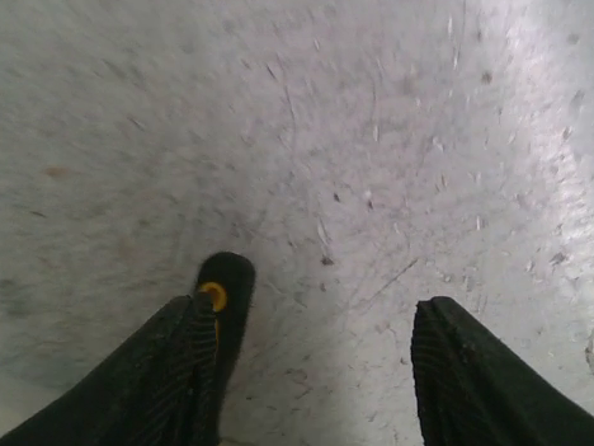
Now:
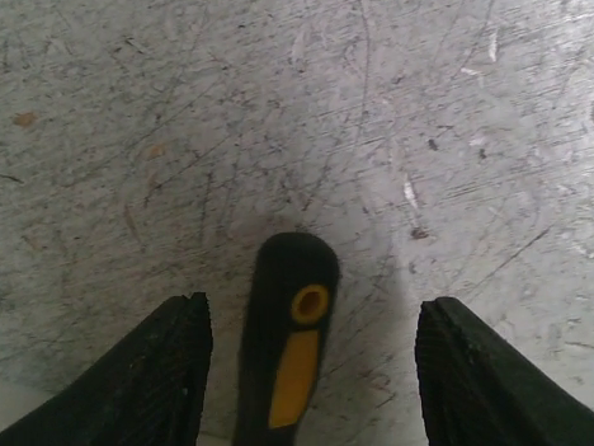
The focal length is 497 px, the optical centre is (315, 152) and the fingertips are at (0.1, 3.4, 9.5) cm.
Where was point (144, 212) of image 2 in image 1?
[132, 241]
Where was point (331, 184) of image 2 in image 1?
[267, 224]
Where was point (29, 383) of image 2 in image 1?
[31, 378]
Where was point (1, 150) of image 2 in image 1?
[34, 193]
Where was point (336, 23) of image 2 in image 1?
[273, 114]
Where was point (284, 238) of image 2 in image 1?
[219, 256]
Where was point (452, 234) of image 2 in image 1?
[350, 262]
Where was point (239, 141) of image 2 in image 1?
[204, 191]
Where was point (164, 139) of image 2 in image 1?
[152, 188]
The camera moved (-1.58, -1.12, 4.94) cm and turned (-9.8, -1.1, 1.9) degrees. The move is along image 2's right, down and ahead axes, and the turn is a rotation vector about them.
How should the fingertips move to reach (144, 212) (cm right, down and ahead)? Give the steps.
Match in image 1: (132, 241)
Lens distortion: small
With the camera's turn undone = (132, 241) rotated by (9.8, 1.1, -1.9) degrees = (147, 160)
Disparity in y = 160 - 212 = -52 px
Pixels from centre = 160 - 152 = 8 px
Depth = (focal length * move down - pixels from centre * move ahead) / disparity = (497 * (-1.12) - 8 * 4.94) / (-52) = (-556.64 - 39.52) / (-52) = -596.16 / (-52) = 11.5 cm
Right of the camera = (x - centre x) * depth / focal length = (144 - 315) * 11.5 / 497 = -4.0 cm
Down from the camera = (y - centre y) * depth / focal length = (212 - 152) * 11.5 / 497 = 1.4 cm
Offset = (right, down, depth) - fingertips = (-4.0, 1.4, 11.5) - (0.1, 3.4, 9.5) = (-4.1, -2.0, 2.0) cm
Between the fingers? no
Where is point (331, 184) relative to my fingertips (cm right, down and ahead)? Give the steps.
Match in image 1: (267, 224)
Lens distortion: small
With the camera's turn undone = (267, 224) rotated by (9.8, 1.1, -1.9) degrees = (278, 140)
Disparity in x = 278 - 331 = -53 px
Pixels from centre = 278 - 315 = -37 px
Depth = (focal length * move right - pixels from centre * move ahead) / disparity = (497 * (-1.58) - (-37) * 4.94) / (-53) = (-785.26 - (-182.78)) / (-53) = -602.48 / (-53) = 11.4 cm
Right of the camera = (x - centre x) * depth / focal length = (331 - 315) * 11.4 / 497 = 0.4 cm
Down from the camera = (y - centre y) * depth / focal length = (184 - 152) * 11.4 / 497 = 0.7 cm
Offset = (right, down, depth) - fingertips = (0.4, 0.7, 11.4) - (0.1, 3.4, 9.5) = (0.3, -2.7, 1.9) cm
Between the fingers? no
